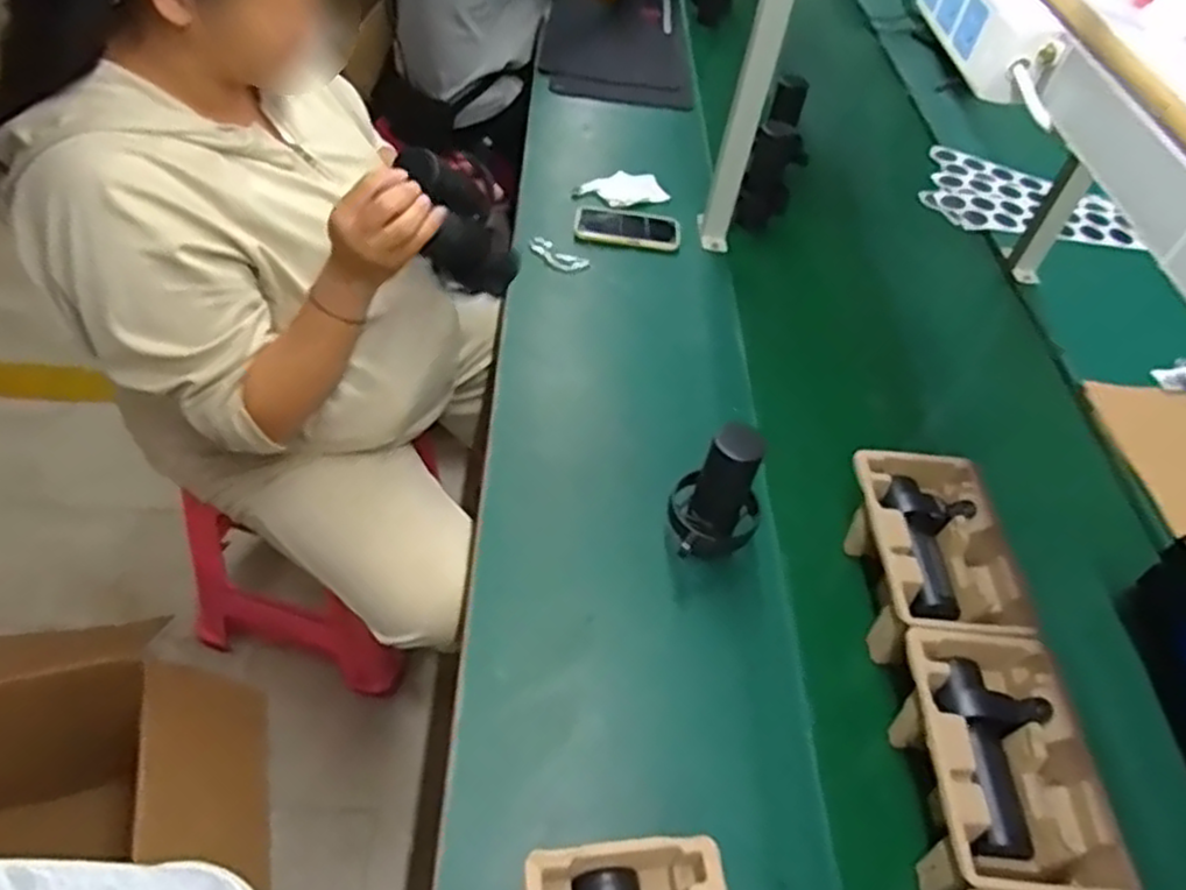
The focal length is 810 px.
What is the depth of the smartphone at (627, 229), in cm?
135.2
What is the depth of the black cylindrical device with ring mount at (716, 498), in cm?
86.5
